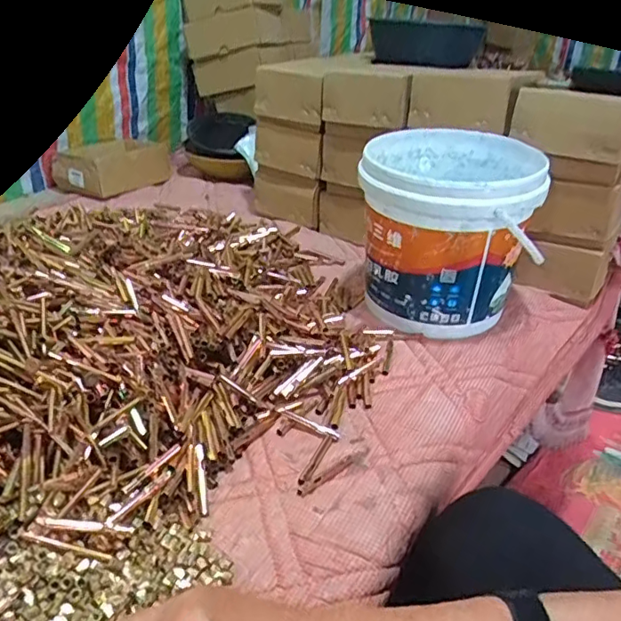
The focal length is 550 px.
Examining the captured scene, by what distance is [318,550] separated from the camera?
41.1 centimetres

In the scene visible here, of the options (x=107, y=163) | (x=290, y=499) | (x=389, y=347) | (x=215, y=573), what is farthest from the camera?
(x=107, y=163)

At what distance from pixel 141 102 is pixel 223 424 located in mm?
878

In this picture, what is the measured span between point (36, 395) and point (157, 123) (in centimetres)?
91.6

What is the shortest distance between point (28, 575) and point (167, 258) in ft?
1.31

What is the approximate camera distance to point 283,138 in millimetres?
851

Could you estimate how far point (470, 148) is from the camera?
70.6cm

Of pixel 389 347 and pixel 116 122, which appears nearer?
pixel 389 347

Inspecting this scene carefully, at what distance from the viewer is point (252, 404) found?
0.54 meters

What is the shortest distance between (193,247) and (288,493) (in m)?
0.41

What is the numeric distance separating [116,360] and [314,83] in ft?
1.67

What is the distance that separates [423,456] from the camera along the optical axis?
49.4cm

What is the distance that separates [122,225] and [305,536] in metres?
0.53

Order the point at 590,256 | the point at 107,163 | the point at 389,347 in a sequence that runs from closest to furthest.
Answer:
the point at 389,347 → the point at 590,256 → the point at 107,163

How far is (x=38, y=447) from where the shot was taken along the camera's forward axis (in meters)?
0.41

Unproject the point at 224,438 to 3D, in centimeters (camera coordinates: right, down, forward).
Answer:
(-7.7, 11.4, 49.0)

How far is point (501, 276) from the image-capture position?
0.63 meters

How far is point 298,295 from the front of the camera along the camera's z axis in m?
0.72

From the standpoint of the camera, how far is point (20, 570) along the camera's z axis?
364 mm

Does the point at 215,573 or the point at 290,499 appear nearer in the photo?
the point at 215,573

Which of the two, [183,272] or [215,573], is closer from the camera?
[215,573]

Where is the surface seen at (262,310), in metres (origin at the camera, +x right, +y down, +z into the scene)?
(-0.054, 0.001, 0.619)

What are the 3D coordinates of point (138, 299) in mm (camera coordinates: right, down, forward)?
(-193, -12, 614)
